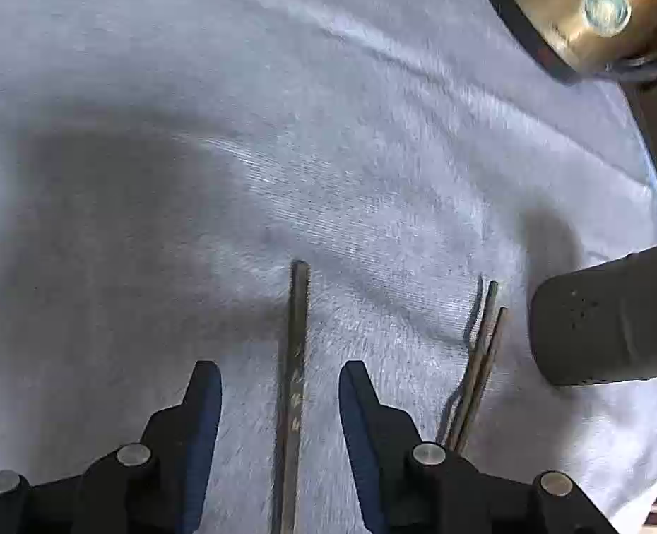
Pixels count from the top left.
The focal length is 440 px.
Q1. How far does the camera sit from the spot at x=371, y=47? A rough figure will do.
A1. Approx. 25 centimetres.

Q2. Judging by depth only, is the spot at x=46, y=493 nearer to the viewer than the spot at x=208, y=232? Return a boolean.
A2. True

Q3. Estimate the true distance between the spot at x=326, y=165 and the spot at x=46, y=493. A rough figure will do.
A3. Approx. 18 centimetres.

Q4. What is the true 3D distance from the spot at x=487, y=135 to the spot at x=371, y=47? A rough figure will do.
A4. Approx. 10 centimetres.

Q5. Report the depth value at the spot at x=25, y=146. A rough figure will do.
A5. Approx. 14 centimetres.

